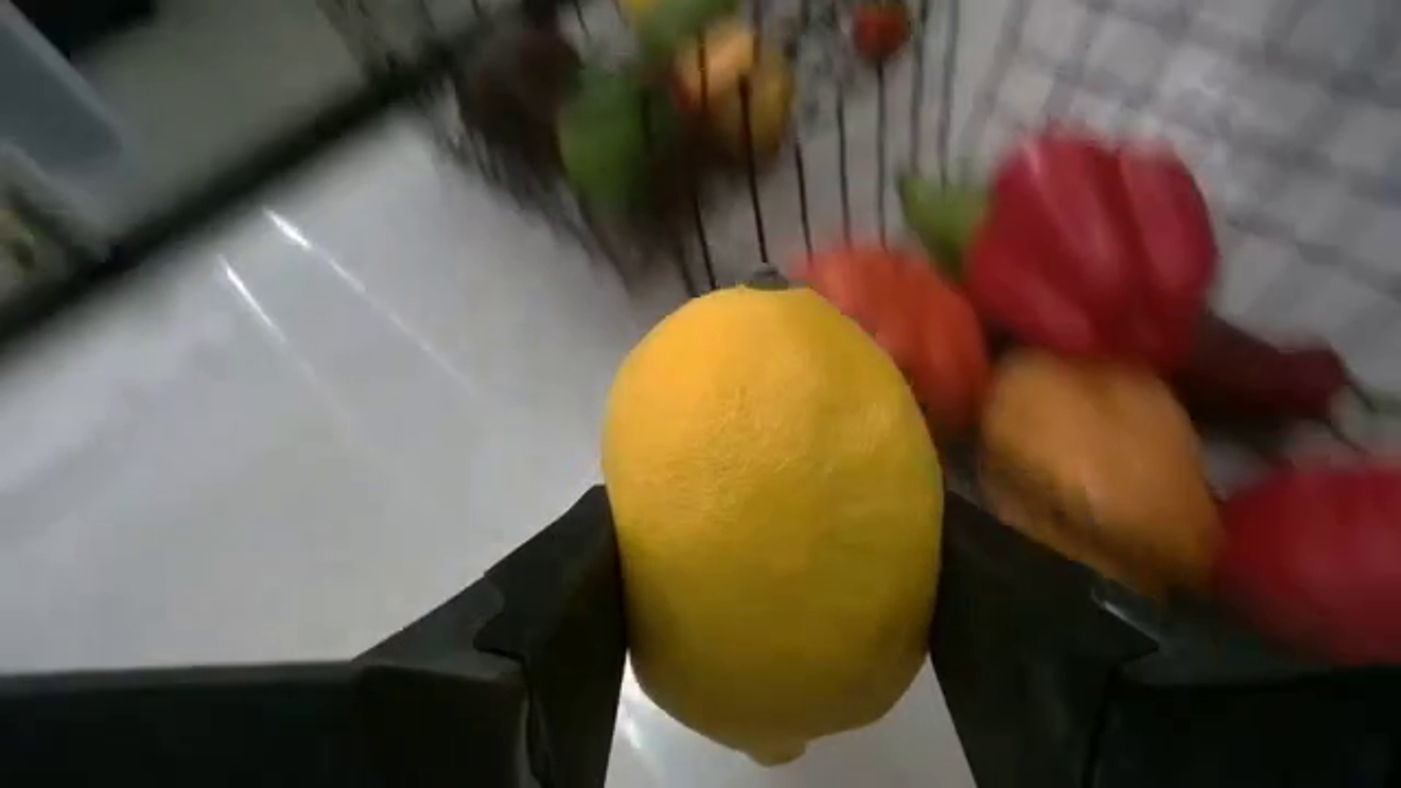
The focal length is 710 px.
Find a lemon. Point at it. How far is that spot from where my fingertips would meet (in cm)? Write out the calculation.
Where the fingertips would meet: pixel (773, 525), depth ~ 11.0 cm
Lemon: pixel (771, 519), depth ~ 8.1 cm
Forward = object depth - fingertip depth = 8.1 - 11.0 = -2.9 cm
Right of the fingertips ~ -0.3 cm
Down from the fingertips ~ -0.5 cm
Straight-line distance = sqrt(forward**2 + right**2 + down**2) = sqrt((-2.9)**2 + (-0.3)**2 + (-0.5)**2) = 3.0 cm
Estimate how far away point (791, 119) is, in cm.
36.2
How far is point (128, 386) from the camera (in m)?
0.312
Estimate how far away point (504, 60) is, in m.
0.323
